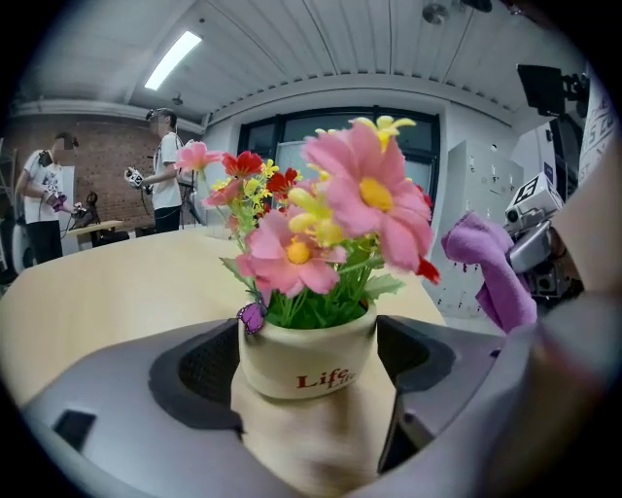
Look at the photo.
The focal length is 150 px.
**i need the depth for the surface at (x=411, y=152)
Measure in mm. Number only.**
1653

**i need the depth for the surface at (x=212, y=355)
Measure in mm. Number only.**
62

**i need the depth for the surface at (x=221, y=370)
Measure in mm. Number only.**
66

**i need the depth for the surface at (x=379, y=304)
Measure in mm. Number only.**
256

